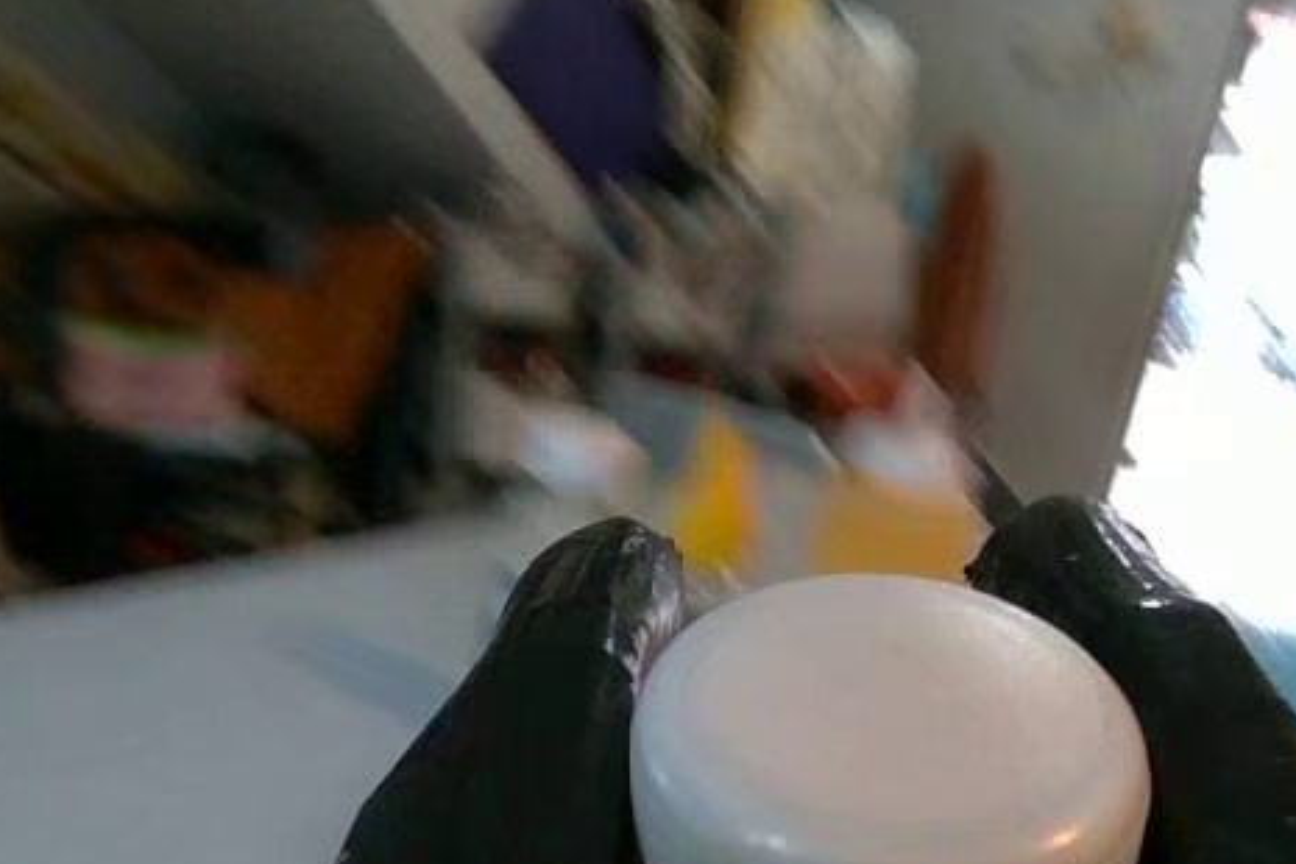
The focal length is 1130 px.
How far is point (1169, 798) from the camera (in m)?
0.062
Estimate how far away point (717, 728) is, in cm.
6.3
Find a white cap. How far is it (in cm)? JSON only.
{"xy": [893, 781], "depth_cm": 5.9}
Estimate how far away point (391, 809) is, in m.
0.062
